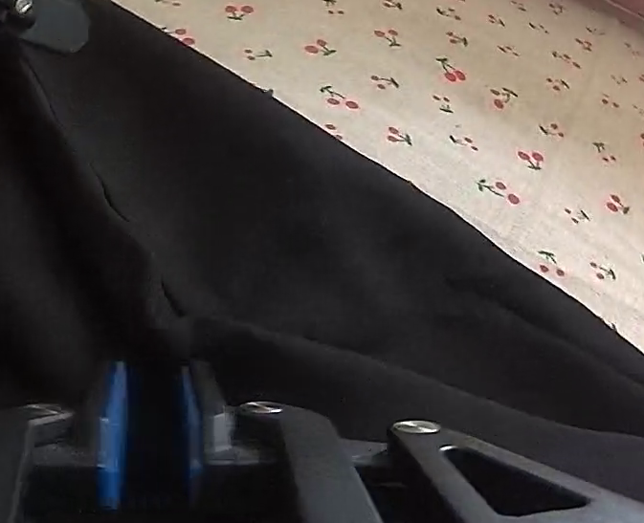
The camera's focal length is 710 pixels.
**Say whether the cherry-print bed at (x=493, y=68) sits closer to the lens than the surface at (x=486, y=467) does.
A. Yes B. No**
B

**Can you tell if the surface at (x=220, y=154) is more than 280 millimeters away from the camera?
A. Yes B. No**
B

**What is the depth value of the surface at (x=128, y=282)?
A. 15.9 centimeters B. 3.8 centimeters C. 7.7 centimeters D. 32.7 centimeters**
A

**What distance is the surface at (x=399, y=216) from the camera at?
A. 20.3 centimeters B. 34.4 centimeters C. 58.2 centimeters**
A

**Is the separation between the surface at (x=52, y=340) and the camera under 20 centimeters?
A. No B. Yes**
B

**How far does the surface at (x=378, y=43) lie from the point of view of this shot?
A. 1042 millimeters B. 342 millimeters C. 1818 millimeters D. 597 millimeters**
B

